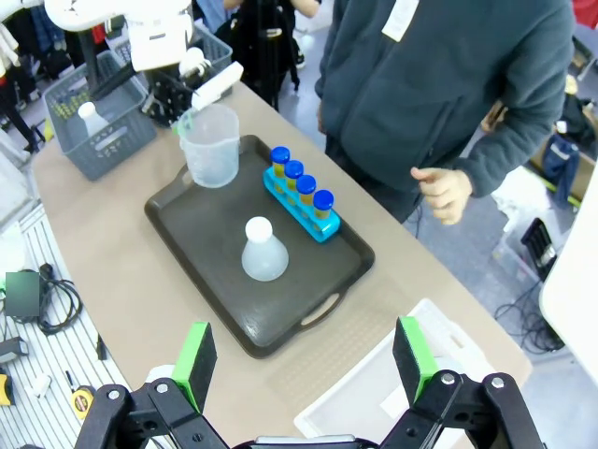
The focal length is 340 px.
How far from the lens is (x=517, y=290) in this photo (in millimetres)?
1538

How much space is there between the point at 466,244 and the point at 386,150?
4.031 feet

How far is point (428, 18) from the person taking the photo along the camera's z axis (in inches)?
17.39

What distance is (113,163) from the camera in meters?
0.698

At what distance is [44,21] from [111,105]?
997 mm

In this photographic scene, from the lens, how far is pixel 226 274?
0.607m

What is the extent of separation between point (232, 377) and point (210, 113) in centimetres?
44.4

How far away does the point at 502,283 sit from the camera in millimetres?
1558

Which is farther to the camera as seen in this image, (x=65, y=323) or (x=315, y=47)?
(x=315, y=47)

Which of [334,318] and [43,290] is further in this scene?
[43,290]

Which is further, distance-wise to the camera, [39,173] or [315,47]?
[315,47]

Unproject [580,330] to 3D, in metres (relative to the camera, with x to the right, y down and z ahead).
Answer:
(0.648, 0.229, 0.563)

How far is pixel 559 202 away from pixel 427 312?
6.411 ft

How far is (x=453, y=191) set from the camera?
52.6 centimetres

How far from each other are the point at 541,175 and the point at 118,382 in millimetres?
2432

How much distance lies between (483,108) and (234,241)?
0.532 m

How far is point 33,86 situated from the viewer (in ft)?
6.605

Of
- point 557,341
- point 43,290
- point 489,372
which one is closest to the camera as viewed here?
point 489,372

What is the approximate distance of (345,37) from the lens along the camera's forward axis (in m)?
0.576

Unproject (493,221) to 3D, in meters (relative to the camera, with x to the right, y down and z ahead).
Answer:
(1.103, -0.056, 1.712)

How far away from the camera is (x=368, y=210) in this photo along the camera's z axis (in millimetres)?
671

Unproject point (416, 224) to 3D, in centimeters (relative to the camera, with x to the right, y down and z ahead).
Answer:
(59.3, -3.2, 165.8)

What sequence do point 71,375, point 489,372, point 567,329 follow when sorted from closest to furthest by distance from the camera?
point 489,372, point 567,329, point 71,375
